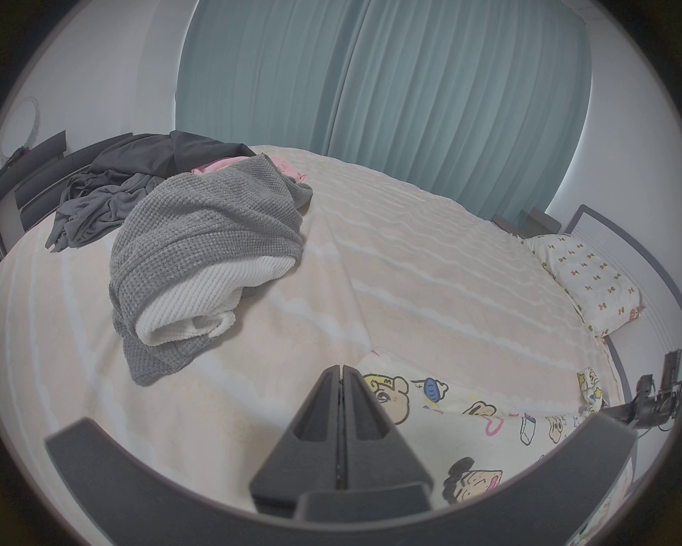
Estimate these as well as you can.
In this picture, how far from the camera is point column 369, row 369? Answer in a sentence. -> Judging by eye, point column 369, row 369 is 11.2 centimeters from the camera.
Let me know the depth of point column 321, row 163. Answer in a sentence. -> The camera sees point column 321, row 163 at a depth of 73.1 centimeters.
How far does point column 235, row 281 lie from the point of view of this shot? Answer in a sentence. -> Point column 235, row 281 lies at roughly 11.4 centimeters from the camera.
